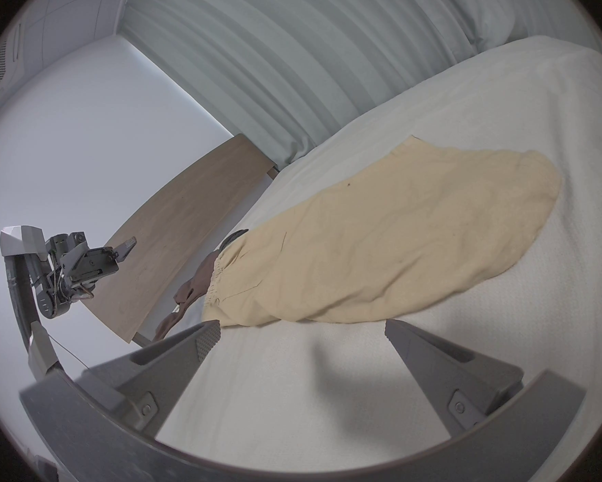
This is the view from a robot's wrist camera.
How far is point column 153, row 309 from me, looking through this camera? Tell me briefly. The z-distance from the camera to point column 153, row 309 is 68.9 cm.
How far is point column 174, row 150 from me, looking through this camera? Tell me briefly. The z-distance from the camera to point column 174, row 150 is 95.1 cm.
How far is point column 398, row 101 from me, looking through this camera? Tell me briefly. The z-distance from the camera to point column 398, row 101 is 54.8 cm.
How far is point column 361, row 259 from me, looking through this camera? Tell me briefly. The z-distance from the camera to point column 361, row 259 is 13.3 cm.
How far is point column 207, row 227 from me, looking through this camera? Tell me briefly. The z-distance from the camera to point column 207, row 227 is 96.0 cm.
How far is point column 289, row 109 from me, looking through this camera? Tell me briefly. The z-distance from the camera to point column 289, row 109 is 98.7 cm.
